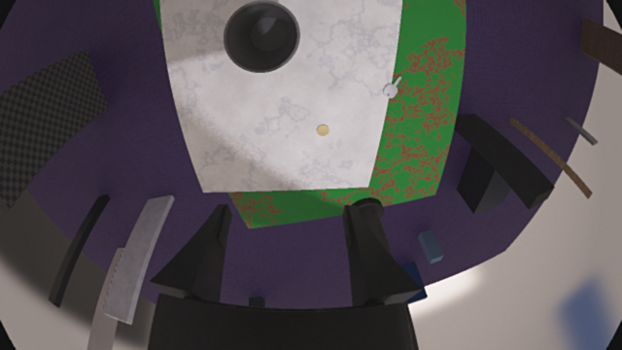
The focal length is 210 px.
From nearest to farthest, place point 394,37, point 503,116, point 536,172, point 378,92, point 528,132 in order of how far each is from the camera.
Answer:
1. point 394,37
2. point 378,92
3. point 536,172
4. point 528,132
5. point 503,116

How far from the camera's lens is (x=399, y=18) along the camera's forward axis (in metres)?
0.242

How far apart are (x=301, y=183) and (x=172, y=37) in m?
0.359

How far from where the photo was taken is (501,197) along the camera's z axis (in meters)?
1.374

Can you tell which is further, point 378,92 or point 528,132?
point 528,132

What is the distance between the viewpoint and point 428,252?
1.910 metres

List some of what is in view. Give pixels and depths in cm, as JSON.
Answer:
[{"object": "coin", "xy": [323, 130], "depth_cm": 35.8}, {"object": "cup", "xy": [261, 36], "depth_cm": 24.9}, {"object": "key", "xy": [391, 88], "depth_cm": 31.5}]

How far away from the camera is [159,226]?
3.984 ft

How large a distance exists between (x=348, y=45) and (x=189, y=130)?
0.985 feet

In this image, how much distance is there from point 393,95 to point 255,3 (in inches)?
10.07

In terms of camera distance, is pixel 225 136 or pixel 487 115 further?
pixel 487 115

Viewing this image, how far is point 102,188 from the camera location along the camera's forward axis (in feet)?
4.298

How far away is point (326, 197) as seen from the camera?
466mm

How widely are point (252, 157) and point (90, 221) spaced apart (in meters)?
1.979

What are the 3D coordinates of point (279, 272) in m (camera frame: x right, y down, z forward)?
(-0.377, 1.166, 2.347)

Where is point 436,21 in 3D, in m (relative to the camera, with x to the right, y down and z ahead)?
(0.204, -0.248, 0.240)

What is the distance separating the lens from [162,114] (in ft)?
3.377

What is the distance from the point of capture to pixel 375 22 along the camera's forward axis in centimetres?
24.8
